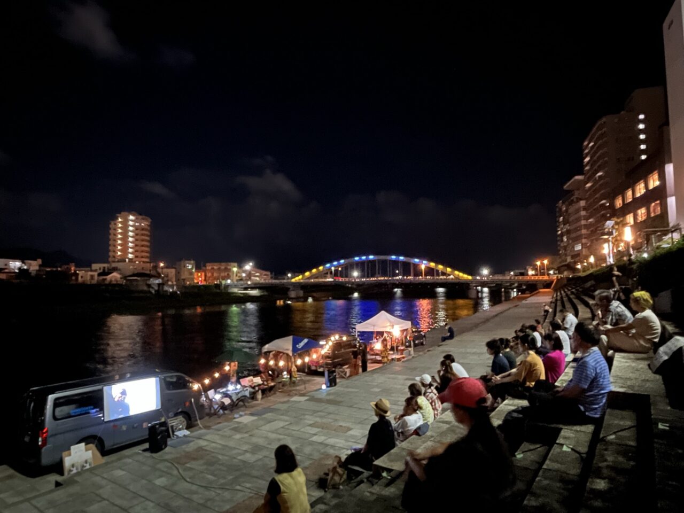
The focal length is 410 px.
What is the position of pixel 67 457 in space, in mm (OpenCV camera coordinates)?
(-5625, 4125, 8422)

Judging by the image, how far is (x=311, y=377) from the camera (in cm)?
1684

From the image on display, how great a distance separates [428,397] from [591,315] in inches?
579

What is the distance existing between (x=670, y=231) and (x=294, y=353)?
56.8ft

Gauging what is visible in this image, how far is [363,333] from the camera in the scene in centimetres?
3981

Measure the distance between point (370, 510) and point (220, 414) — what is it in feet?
30.4

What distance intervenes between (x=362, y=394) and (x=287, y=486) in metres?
8.13

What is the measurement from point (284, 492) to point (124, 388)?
26.3ft

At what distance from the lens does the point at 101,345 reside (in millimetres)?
39281

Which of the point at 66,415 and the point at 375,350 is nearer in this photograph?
the point at 66,415

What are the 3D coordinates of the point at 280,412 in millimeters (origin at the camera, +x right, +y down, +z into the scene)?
(-1593, 4055, 10695)

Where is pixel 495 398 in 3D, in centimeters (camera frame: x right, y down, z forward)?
(291, 270, 779)

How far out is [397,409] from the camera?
10297mm

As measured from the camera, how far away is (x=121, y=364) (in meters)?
31.1

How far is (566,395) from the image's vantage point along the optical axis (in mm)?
5031

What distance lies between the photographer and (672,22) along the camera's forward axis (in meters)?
21.0

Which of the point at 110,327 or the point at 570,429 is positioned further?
the point at 110,327

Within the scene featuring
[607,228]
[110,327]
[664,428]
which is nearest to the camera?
[664,428]

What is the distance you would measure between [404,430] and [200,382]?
17079mm

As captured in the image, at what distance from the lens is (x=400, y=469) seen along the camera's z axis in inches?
201

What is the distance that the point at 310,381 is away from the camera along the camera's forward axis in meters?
16.0

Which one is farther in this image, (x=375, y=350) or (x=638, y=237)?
(x=638, y=237)

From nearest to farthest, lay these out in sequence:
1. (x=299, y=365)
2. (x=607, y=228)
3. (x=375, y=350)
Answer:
(x=299, y=365)
(x=375, y=350)
(x=607, y=228)
